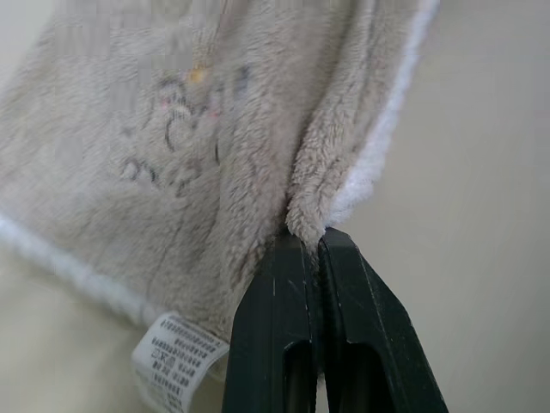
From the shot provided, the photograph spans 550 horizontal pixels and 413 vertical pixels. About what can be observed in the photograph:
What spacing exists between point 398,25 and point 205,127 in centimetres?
7.0

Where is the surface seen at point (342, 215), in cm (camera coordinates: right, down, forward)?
(1.8, 0.2, 9.2)

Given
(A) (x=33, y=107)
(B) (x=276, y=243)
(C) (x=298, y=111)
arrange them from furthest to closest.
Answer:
(A) (x=33, y=107), (C) (x=298, y=111), (B) (x=276, y=243)

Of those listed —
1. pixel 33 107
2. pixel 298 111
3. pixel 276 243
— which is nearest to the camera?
pixel 276 243

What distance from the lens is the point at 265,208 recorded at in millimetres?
88

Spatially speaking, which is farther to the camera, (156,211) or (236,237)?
(156,211)

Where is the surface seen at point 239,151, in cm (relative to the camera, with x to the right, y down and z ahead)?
(-1.0, -1.6, 9.7)

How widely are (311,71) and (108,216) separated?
0.265ft

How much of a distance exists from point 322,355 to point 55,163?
122mm

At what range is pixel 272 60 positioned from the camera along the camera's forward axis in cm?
10.6

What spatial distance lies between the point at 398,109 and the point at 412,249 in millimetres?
44

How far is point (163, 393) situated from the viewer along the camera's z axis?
7.7cm

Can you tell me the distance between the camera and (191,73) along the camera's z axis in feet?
0.415

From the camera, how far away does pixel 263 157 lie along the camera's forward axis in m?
0.094

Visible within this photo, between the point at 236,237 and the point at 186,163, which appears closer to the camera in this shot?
the point at 236,237

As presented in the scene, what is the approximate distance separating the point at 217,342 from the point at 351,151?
0.201 feet

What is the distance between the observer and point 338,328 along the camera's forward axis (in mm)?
61

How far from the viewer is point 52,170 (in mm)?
128

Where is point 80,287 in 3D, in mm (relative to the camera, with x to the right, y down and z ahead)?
(-62, 25, 108)

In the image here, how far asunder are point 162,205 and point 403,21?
0.097 metres

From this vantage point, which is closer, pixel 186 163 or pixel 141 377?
pixel 141 377

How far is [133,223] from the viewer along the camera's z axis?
0.110 m

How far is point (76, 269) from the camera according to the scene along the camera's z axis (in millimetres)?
109
